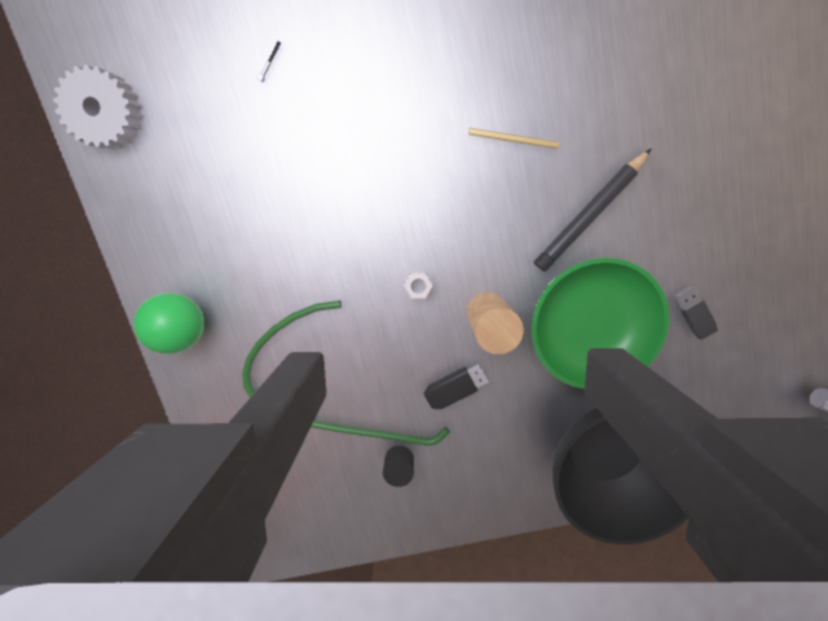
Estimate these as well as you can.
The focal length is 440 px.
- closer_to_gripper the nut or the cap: the nut
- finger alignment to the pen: right: 0.094 m and up: 0.050 m
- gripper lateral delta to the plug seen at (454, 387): right: 0.012 m
